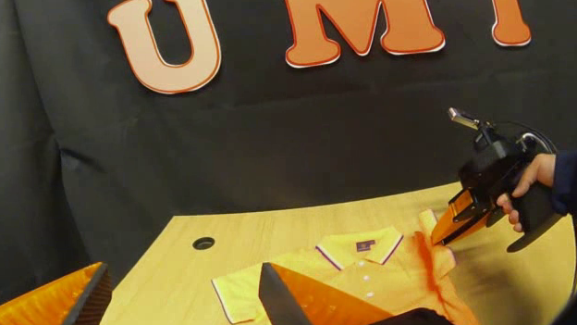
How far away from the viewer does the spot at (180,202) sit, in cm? 83.8 centimeters.
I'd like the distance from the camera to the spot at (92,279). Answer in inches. 4.5 inches.
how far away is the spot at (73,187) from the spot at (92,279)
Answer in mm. 784 millimeters.
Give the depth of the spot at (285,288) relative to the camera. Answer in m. 0.131 meters.
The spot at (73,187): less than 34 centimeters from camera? No.
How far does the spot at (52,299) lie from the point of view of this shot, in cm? 8.4 centimeters.
